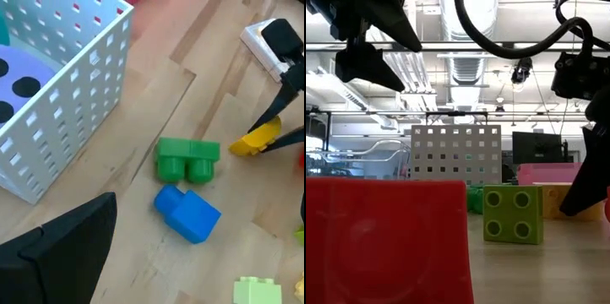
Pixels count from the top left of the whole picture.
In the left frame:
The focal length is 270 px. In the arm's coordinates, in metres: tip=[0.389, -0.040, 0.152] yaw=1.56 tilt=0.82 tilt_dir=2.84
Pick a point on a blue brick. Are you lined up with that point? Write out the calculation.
Blue brick: pixel (186, 213)
Spot straight below the gripper: (145, 245)
Offset right in the picture: about 0.031 m
Offset up in the picture: about 0.026 m
Picture right, in the arm's axes = (cos(yaw), sin(yaw)) = (cos(1.56), sin(1.56)) = (0.011, 1.000)
Picture up, in the arm's axes = (-sin(yaw), cos(yaw)) = (-1.000, 0.011)
Move = offset right * picture right + offset up * picture up = 0.031 * (0.011, 1.000) + 0.026 * (-1.000, 0.011) = (-0.026, 0.031) m
Target = tip + move = (0.389, -0.040) + (-0.026, 0.031) = (0.363, -0.009) m
Distance to move = sqrt((-0.026)^2 + 0.031^2) = 0.040 m
Lined up (within 0.02 m)? 0.040 >= 0.02, so no
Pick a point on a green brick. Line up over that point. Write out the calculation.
Green brick: pixel (188, 160)
Spot straight below the gripper: (145, 245)
Offset right in the picture: about 0.034 m
Offset up in the picture: about 0.080 m
Picture right, in the arm's axes = (cos(yaw), sin(yaw)) = (cos(1.56), sin(1.56)) = (0.011, 1.000)
Picture up, in the arm's axes = (-sin(yaw), cos(yaw)) = (-1.000, 0.011)
Move = offset right * picture right + offset up * picture up = 0.034 * (0.011, 1.000) + 0.080 * (-1.000, 0.011) = (-0.080, 0.035) m
Target = tip + move = (0.389, -0.040) + (-0.080, 0.035) = (0.309, -0.005) m
Distance to move = sqrt((-0.080)^2 + 0.035^2) = 0.087 m
Lined up before moving (within 0.02 m)? 0.087 >= 0.02, so no
